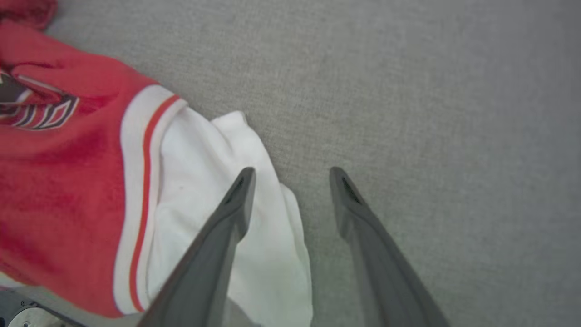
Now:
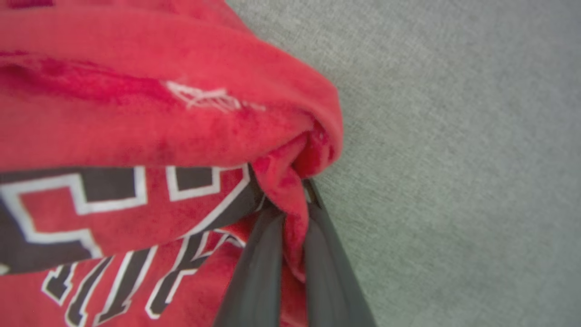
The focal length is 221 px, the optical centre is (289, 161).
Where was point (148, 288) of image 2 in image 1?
out of view
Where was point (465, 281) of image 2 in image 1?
out of view
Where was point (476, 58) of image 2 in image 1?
out of view
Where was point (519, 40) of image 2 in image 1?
out of view
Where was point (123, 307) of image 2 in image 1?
out of view
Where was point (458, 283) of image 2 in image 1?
out of view
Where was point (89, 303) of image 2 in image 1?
out of view
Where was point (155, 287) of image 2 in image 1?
out of view
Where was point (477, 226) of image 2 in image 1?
out of view
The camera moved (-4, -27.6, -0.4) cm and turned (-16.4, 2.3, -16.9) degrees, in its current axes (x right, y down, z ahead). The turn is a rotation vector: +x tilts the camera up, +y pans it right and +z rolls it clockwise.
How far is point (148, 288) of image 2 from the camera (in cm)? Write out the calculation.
Match in image 1: out of view, so can't triangulate
Depth by eye ≈ 8.3 cm
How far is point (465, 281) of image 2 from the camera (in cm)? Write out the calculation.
Match in image 1: out of view, so can't triangulate
Depth by eye ≈ 11.2 cm
